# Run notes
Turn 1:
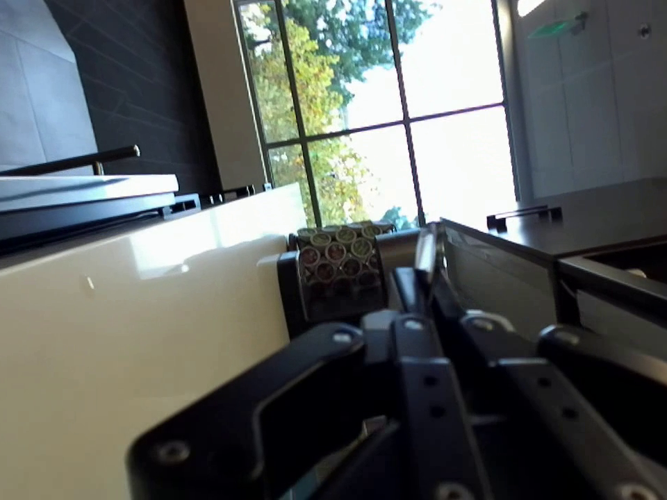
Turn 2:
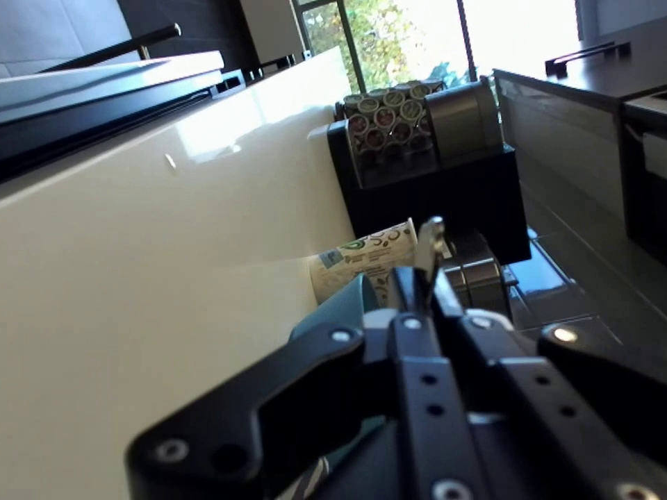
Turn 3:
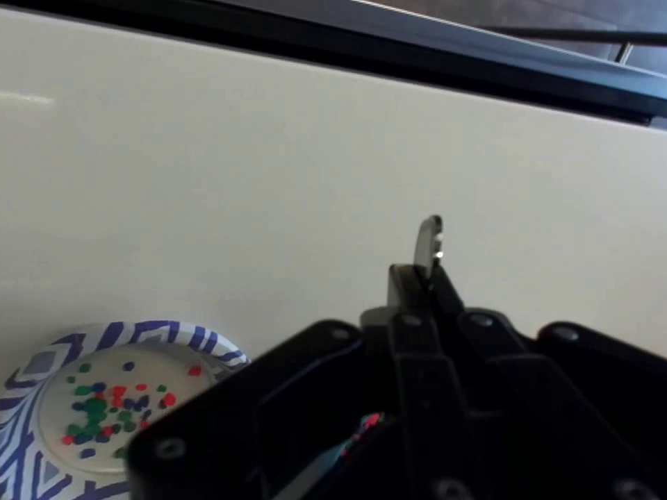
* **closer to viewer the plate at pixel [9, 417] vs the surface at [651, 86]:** plate at pixel [9, 417]
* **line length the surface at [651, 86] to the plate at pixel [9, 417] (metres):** 0.52
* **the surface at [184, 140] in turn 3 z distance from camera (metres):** 0.26
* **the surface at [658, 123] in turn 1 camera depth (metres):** 2.52
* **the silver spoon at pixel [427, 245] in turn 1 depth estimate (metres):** 0.16
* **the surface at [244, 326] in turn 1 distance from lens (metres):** 0.58
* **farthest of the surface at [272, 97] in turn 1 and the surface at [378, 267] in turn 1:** surface at [272, 97] in turn 1
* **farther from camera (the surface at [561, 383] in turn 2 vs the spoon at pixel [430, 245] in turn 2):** spoon at pixel [430, 245] in turn 2
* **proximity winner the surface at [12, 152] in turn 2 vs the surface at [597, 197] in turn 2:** surface at [12, 152] in turn 2
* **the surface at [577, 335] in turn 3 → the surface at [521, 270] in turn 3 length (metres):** 0.30
